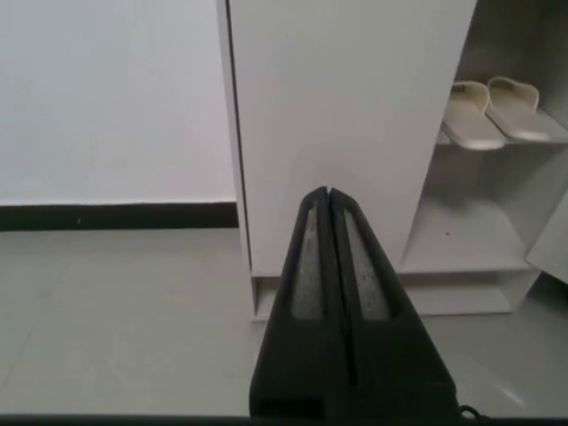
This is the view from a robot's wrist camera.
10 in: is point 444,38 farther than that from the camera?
Yes.
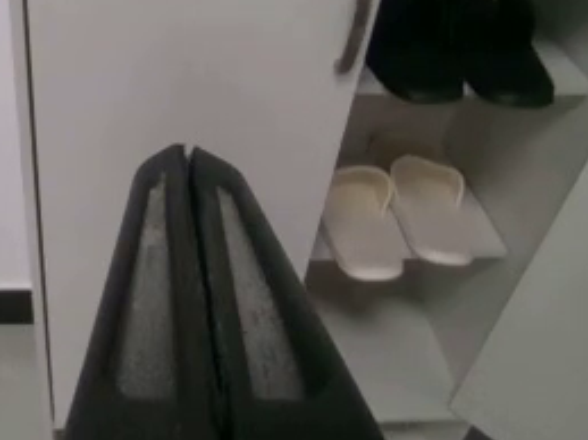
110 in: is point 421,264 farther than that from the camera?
No.
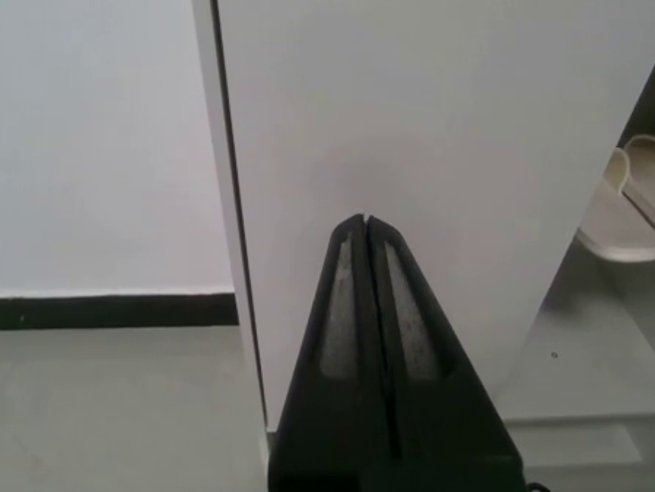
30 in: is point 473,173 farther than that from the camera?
No.
